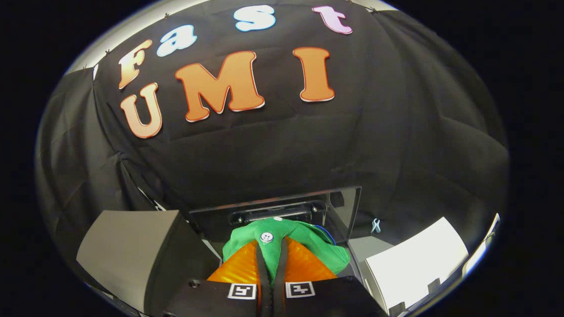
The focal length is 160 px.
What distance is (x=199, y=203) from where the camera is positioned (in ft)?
3.145

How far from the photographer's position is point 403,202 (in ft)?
3.052

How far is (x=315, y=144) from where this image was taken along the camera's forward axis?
2.741 feet

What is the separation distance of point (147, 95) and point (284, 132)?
80.9 centimetres

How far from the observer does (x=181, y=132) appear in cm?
72.2

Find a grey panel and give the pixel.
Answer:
(127, 247)

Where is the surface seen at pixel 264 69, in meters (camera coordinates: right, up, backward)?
(-0.074, 0.478, -0.643)

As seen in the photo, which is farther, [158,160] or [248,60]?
[158,160]

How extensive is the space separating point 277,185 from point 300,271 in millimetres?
854

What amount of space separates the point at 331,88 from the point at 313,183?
620 mm

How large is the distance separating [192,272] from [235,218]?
0.211 metres

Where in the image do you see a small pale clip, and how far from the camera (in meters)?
(376,225), 1.025 meters

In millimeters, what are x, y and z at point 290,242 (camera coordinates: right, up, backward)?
(8, -81, -121)

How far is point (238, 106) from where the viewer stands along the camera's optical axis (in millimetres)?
712

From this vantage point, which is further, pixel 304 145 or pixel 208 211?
pixel 304 145

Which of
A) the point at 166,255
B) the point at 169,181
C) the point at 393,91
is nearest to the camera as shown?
the point at 166,255

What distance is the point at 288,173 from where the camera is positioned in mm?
896

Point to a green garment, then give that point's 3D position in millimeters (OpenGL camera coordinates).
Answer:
[297,237], at (16, -84, -134)

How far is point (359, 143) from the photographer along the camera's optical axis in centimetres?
84.9

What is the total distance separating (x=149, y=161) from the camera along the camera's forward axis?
77.7 centimetres
